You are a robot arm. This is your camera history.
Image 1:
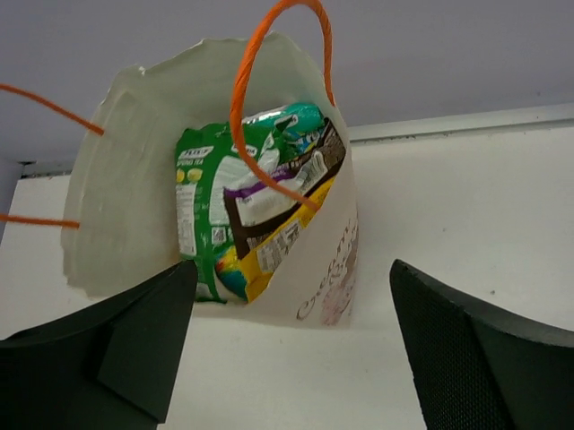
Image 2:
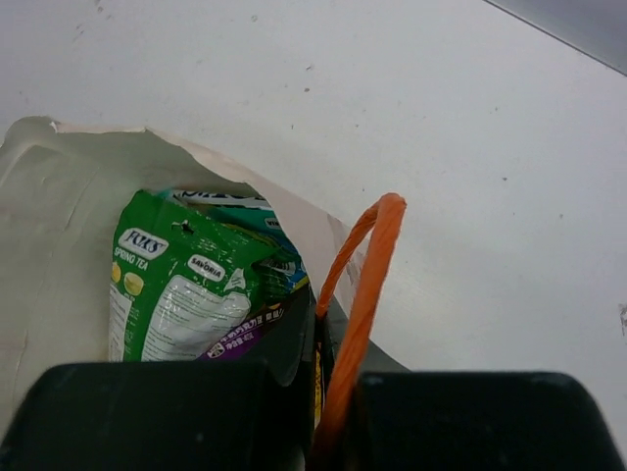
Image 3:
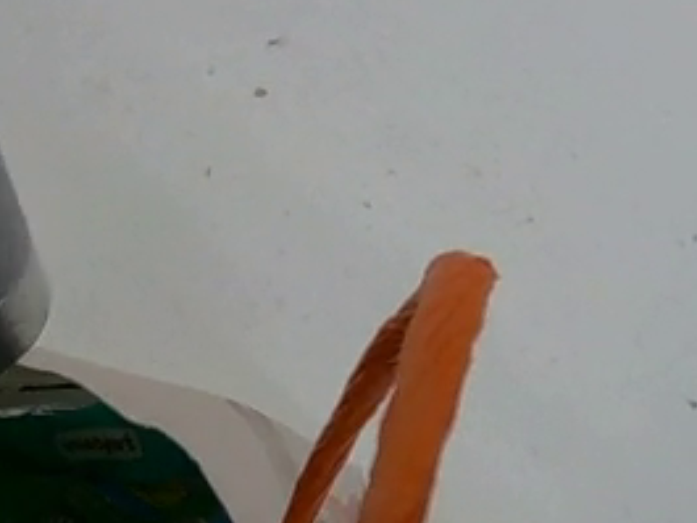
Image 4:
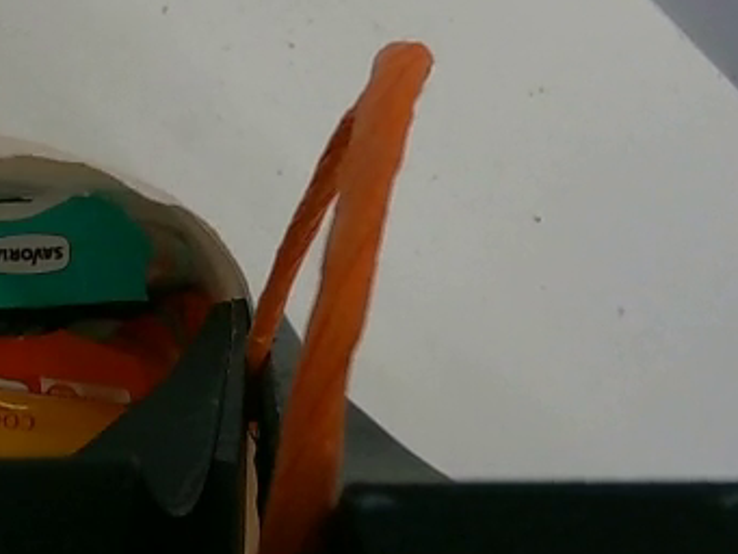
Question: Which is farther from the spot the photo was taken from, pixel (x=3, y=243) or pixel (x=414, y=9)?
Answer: pixel (x=414, y=9)

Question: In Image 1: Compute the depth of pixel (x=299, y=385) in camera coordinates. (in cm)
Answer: 41.5 cm

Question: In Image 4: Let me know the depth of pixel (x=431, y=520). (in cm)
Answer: 3.4 cm

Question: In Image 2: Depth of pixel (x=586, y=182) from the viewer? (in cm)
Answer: 43.4 cm

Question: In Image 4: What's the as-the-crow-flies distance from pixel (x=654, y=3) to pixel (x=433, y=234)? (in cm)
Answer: 24.3 cm

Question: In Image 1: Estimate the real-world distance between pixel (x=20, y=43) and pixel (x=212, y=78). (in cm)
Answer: 26.7 cm

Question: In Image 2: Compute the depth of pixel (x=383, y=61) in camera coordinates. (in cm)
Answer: 44.4 cm

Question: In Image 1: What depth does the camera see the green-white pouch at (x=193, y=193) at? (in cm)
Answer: 28.8 cm

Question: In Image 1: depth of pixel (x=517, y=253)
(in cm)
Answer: 37.5 cm

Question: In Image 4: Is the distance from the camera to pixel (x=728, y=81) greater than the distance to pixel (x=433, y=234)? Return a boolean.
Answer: true

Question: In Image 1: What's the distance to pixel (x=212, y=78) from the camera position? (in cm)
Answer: 27.7 cm

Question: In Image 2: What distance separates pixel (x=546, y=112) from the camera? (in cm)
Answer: 44.1 cm

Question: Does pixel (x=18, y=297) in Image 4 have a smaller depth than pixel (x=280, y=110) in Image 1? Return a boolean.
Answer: true

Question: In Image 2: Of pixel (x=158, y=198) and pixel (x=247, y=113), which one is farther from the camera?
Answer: pixel (x=247, y=113)

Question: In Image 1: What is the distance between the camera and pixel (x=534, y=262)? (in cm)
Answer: 36.7 cm

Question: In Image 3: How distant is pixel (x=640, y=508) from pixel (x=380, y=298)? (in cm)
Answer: 15.0 cm

